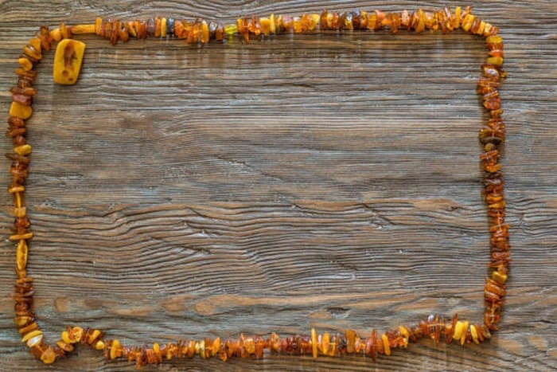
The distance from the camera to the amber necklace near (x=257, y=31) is 39.0 centimeters.
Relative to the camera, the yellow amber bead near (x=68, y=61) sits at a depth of 39.0 centimeters.
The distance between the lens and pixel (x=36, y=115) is 39.3 centimeters.
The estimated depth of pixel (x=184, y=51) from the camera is 39.4 centimeters.
